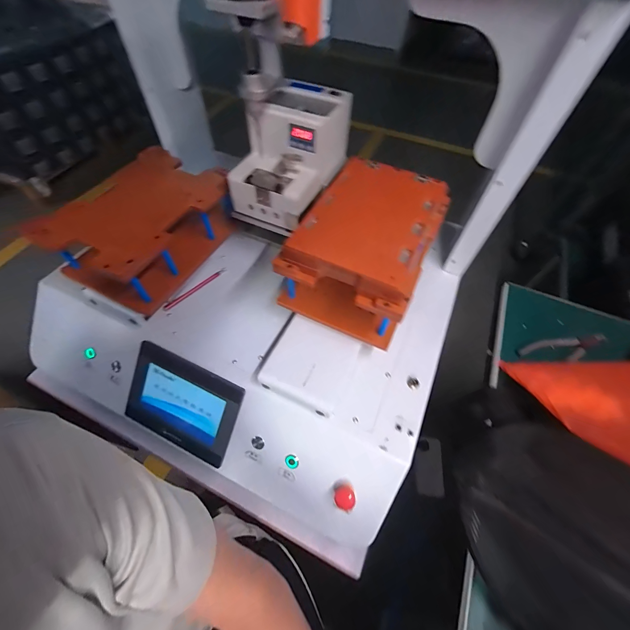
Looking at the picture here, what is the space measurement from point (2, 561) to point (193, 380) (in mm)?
336

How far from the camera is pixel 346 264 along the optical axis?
0.381m

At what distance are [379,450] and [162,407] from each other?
35.8cm

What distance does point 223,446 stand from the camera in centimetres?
47.7

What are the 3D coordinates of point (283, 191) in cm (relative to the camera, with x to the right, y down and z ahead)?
(-4.9, -19.0, 46.0)

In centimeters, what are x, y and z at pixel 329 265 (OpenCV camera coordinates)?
(1.8, -6.4, 38.6)

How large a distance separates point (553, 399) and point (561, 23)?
17.83 inches

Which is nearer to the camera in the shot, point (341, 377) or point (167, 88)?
point (341, 377)

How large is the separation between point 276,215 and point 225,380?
0.281 meters

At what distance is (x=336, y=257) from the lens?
0.385 metres

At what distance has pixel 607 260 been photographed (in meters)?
0.852

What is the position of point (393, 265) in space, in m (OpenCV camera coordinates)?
(0.099, -0.062, 0.374)

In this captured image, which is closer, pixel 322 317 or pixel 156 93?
pixel 322 317

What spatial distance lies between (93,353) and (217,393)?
0.262 metres

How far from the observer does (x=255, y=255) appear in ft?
1.982

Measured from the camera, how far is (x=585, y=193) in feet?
4.421

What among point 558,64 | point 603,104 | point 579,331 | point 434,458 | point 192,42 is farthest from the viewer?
point 603,104

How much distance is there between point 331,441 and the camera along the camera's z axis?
0.439m

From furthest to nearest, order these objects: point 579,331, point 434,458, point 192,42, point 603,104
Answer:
point 603,104 → point 434,458 → point 192,42 → point 579,331

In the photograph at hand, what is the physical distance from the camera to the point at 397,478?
40.8 centimetres

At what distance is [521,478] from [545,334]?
0.821 ft

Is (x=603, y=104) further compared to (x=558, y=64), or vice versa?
(x=603, y=104)

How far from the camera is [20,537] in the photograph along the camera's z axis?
161 millimetres
